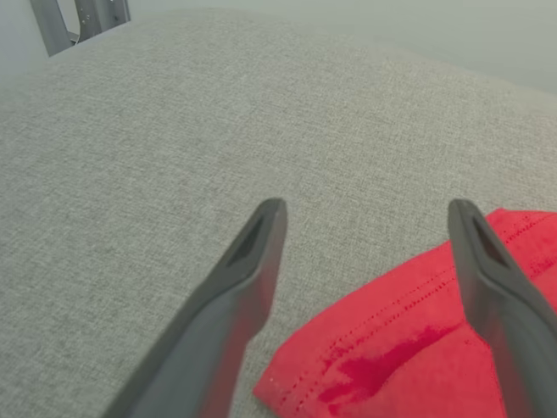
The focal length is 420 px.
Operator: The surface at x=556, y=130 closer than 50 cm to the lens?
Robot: yes
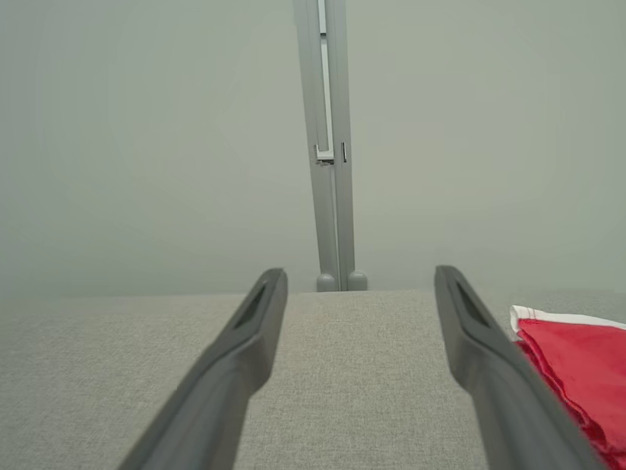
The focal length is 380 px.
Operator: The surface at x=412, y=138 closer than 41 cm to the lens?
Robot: no
